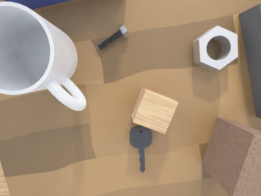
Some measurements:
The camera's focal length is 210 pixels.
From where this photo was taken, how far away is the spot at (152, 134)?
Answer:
Around 25.0 cm.
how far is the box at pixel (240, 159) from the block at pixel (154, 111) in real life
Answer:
Best guess: 8.8 cm.
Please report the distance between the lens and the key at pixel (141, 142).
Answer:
24.6 cm from the camera.
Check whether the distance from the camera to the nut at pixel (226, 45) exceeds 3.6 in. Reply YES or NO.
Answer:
YES
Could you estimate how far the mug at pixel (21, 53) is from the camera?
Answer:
22.8 cm.
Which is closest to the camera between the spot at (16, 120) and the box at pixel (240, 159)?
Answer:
Closer: the box at pixel (240, 159)
